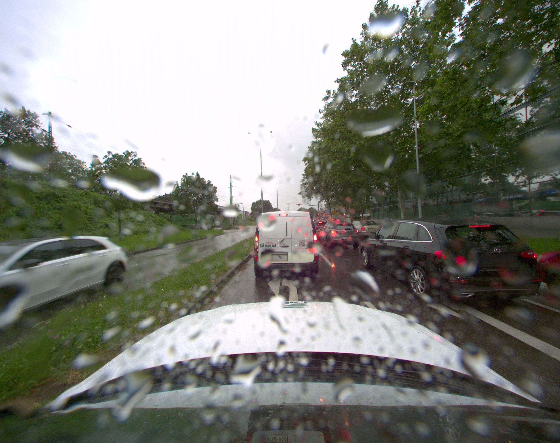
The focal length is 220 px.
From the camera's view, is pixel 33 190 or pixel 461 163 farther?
pixel 33 190

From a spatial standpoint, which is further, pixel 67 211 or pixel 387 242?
pixel 67 211

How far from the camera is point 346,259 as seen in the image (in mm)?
11292

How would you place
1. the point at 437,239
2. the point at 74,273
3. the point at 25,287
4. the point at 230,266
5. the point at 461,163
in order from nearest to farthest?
the point at 437,239, the point at 25,287, the point at 74,273, the point at 230,266, the point at 461,163

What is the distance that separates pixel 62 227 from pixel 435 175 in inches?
1145

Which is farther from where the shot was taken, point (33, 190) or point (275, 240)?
point (33, 190)

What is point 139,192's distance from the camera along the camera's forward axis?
21.3m

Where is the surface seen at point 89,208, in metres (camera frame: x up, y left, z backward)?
(1.38, 20.97, -24.81)

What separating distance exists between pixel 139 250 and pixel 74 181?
254 ft

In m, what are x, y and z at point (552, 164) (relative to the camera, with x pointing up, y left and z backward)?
(5.86, -28.31, -21.72)

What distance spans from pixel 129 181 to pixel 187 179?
15436 millimetres

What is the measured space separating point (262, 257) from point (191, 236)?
65.2ft

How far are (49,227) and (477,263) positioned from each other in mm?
23661

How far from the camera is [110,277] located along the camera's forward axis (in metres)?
5.83

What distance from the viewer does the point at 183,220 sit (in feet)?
167

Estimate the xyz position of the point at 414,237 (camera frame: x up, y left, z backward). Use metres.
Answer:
(-0.33, -2.71, -4.31)

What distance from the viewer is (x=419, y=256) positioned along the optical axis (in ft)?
13.1

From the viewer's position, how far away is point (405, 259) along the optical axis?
4362 millimetres

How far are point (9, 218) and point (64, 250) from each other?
17220mm

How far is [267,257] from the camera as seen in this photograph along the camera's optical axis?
5.58m

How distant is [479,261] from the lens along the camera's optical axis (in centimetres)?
346

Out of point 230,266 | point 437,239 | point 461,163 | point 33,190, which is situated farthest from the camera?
point 33,190

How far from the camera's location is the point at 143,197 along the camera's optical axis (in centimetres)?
2130
